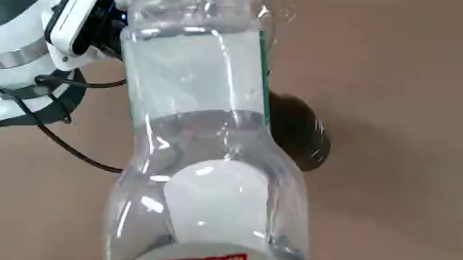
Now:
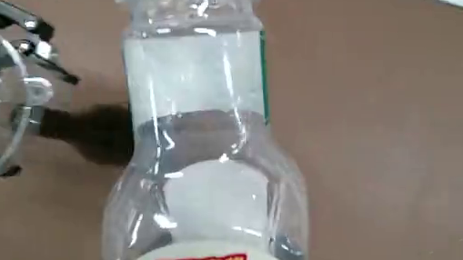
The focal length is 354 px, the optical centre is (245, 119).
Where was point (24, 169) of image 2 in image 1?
hidden
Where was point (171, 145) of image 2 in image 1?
moved
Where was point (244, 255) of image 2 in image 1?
moved
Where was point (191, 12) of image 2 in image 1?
moved
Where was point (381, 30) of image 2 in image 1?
out of view
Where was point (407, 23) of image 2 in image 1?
out of view
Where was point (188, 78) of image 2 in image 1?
moved
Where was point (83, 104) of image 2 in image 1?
hidden
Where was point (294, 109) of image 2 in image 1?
out of view
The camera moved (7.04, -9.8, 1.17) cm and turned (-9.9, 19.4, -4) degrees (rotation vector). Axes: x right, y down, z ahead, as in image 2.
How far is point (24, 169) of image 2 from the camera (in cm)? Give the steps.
Match in image 1: hidden, so can't triangulate
Depth by eye ≈ 60.4 cm
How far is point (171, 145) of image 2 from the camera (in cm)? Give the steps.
Match in image 1: it moved, so can't triangulate
Depth by eye ≈ 11.0 cm
